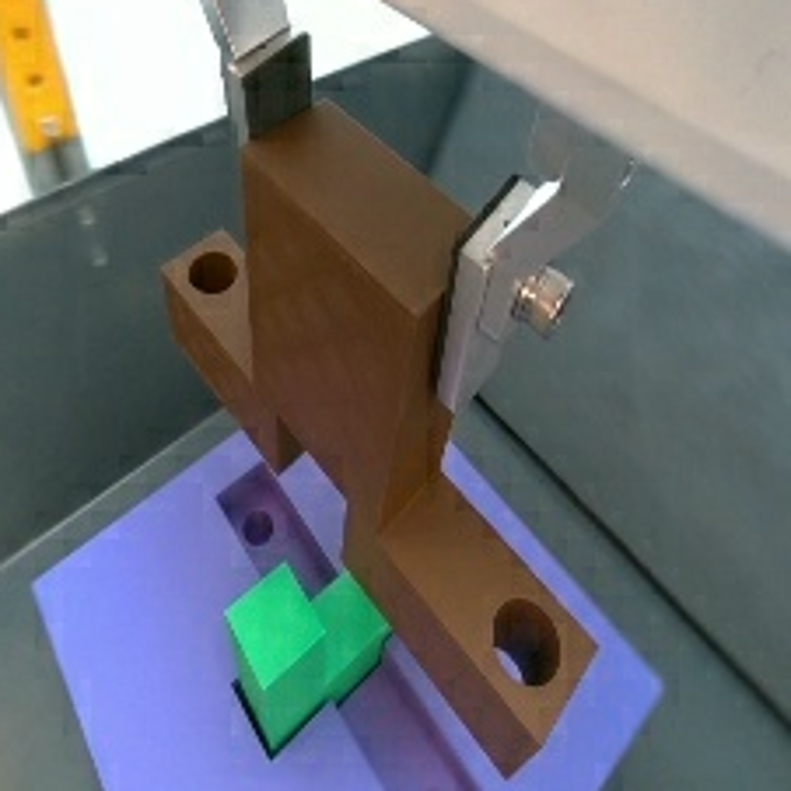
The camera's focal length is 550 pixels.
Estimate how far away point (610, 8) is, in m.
0.064
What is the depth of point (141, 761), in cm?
24.2
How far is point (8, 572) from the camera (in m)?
0.344
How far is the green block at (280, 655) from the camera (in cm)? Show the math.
Actual size ≈ 5.7 cm
Opposite edges: (250, 594), (309, 713)
Size in the image = √((309 − 250)² + (713 − 594)²) = 133 px
Depth = focal length × actual size / size in the image = 550 × 5.7 / 133 = 23.6 cm
